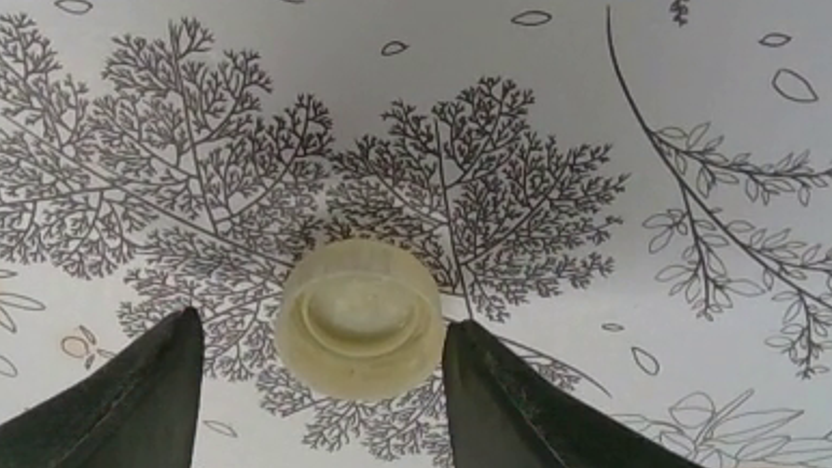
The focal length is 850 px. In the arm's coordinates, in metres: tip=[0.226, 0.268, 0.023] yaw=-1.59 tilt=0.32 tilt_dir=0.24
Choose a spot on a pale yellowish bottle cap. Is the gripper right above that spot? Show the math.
Pale yellowish bottle cap: pixel (365, 320)
Spot straight below the gripper: (323, 305)
Error right in the picture ~ 0.008 m
Error up in the picture ~ -0.003 m
Picture right, in the arm's axes = (cos(yaw), sin(yaw)) = (cos(-1.59), sin(-1.59)) = (-0.019, -1.000)
Picture up, in the arm's axes = (-sin(yaw), cos(yaw)) = (1.000, -0.019)
Move = error right * picture right + error up * picture up = 0.008 * (-0.019, -1.000) + (-0.003) * (1.000, -0.019) = (-0.003, -0.008) m
New position = tip + move = (0.226, 0.268) + (-0.003, -0.008) = (0.223, 0.260) m
Length of the move = sqrt((-0.003)**2 + (-0.008)**2) = 0.009 m
Lined up (within 0.02 m)? 0.009 < 0.02, so yes
